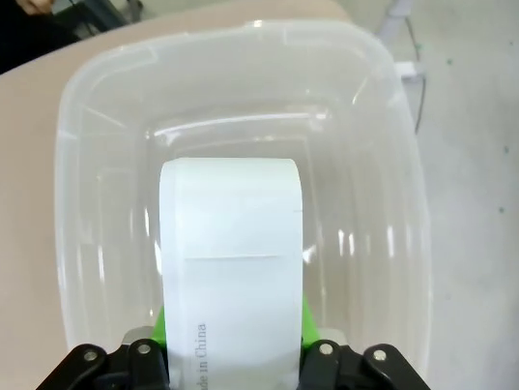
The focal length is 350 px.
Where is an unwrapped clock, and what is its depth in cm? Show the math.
Position in the image: (232, 285)
Opposite edges: (162, 292), (302, 292)
Size in the image = 302 - 162 = 140 px
Physical size ≈ 4.3 cm
Distance = focal length · physical size / size in the image = 350 · 4.3 / 140 = 10.8 cm
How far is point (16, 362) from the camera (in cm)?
31.5
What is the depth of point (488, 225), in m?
0.99
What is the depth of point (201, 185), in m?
0.10
